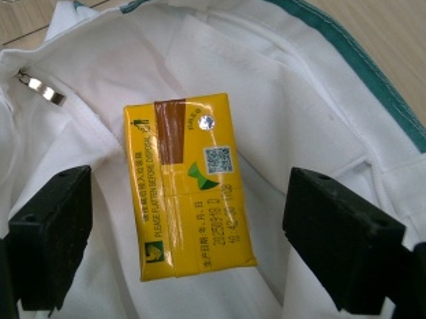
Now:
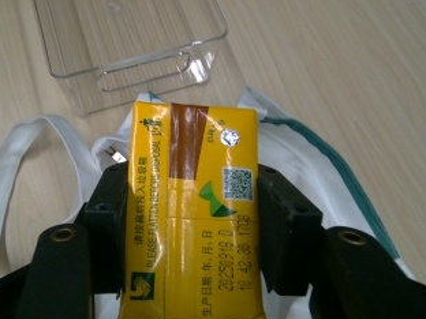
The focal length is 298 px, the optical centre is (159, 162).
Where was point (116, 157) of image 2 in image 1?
[34, 85]
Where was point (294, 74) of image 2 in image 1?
out of view
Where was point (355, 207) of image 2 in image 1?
[365, 92]
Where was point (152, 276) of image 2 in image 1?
moved
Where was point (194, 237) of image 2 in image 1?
moved
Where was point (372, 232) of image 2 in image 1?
[392, 120]
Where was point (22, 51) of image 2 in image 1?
out of view
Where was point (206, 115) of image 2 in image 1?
moved
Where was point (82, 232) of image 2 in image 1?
on the gripper
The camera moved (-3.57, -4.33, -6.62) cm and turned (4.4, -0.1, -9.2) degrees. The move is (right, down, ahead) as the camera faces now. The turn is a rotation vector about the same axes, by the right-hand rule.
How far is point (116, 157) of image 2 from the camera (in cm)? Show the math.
Same point in image 1: (34, 85)
Lens distortion: small
Corrected for the turn = (34, 85) rotated by (-4.4, 0.1, 9.2) degrees = (49, 90)
Disparity in x = 49 − 116 = -67 px
Pixels from centre = 49 − 159 = -110 px
Depth = (focal length × move right − pixels from centre × move ahead) / disparity = (298 × (-3.57) − (-110) × (-6.62)) / (-67) = (-1063.86 − 728.2) / (-67) = -1792.06 / (-67) = 26.7 cm
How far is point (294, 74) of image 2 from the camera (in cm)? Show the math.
Same point in image 1: out of view, so can't triangulate
Depth ≈ 33.4 cm
